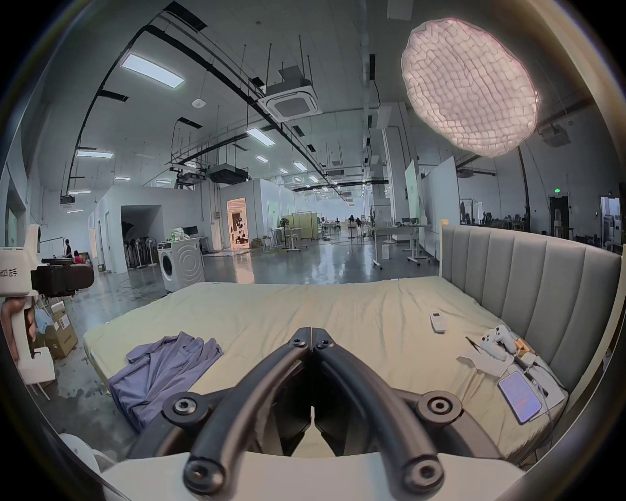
Which of the point at column 454, row 174 or the point at column 228, row 230 is the shorter distance from the camera? Tell me briefly.
Answer:
The point at column 454, row 174, I think.
If I'm looking through this camera, how far away is the point at column 276, row 265? Tell me briefly.
Answer:
It's roughly 4.35 m from the lens.
So how far away from us is the point at column 217, row 121 in this picture? Tell me briefly.
Answer:
5.15 m or so.
Which has the lower depth value, the point at column 305, row 123 or the point at column 222, row 375? Tell me briefly.
Answer:
The point at column 222, row 375, I think.
